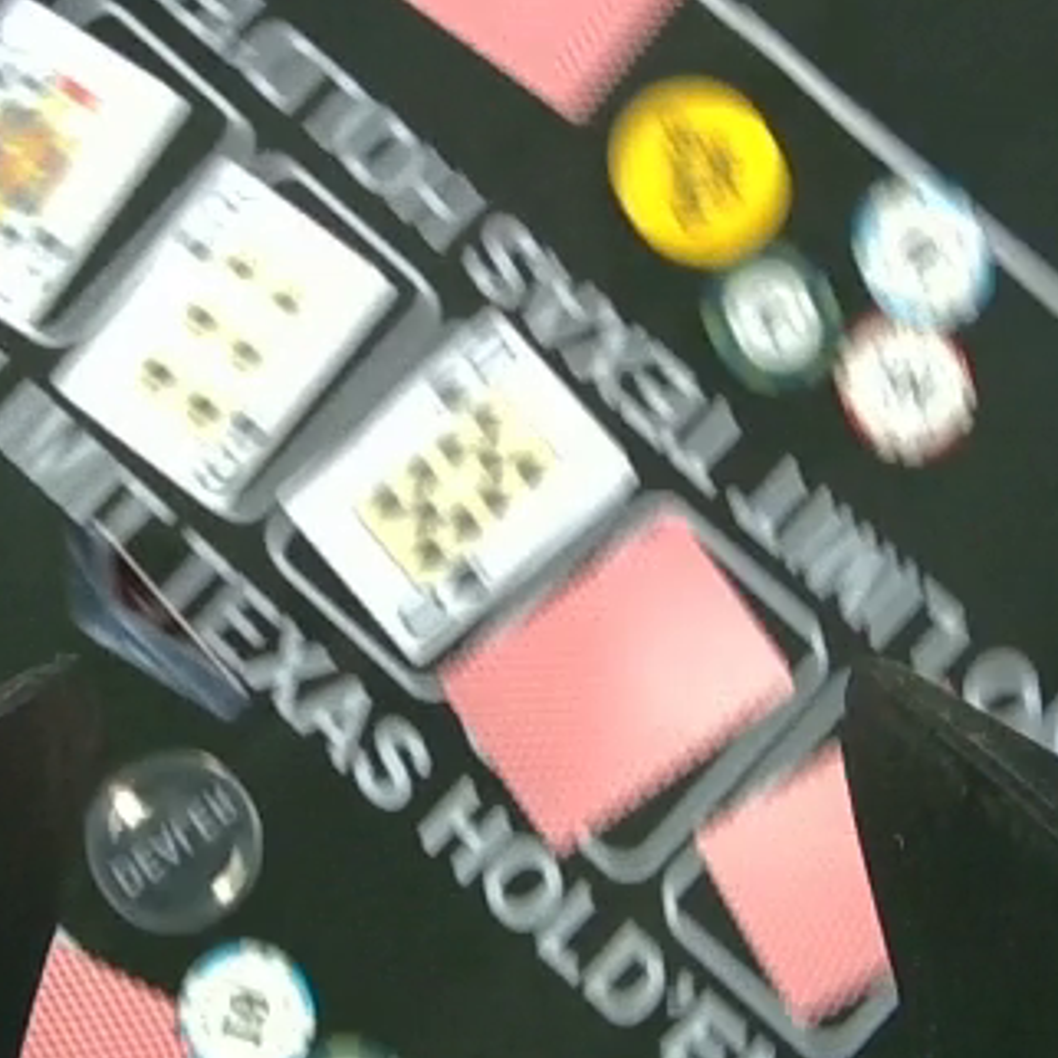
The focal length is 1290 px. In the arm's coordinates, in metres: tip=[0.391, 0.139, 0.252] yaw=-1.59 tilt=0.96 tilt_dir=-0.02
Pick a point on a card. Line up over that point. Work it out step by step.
Card: at (484, 464)
Where the gripper would land: (501, 667)
Error right in the picture ≈ -0.004 m
Error up in the picture ≈ 0.061 m
Picture right, in the arm's axes = (cos(yaw), sin(yaw)) = (cos(-1.59), sin(-1.59)) = (-0.019, -1.000)
Picture up, in the arm's axes = (-sin(yaw), cos(yaw)) = (1.000, -0.019)
Move = error right × picture right + error up × picture up = -0.004 × (-0.019, -1.000) + 0.061 × (1.000, -0.019) = (0.061, 0.003) m
Target = tip + move = (0.391, 0.139) + (0.061, 0.003) = (0.452, 0.142) m
Length of the move = √(0.061² + 0.003²) = 0.061 m
Lined up already (within 0.02 m)? 0.061 ≥ 0.02, so no
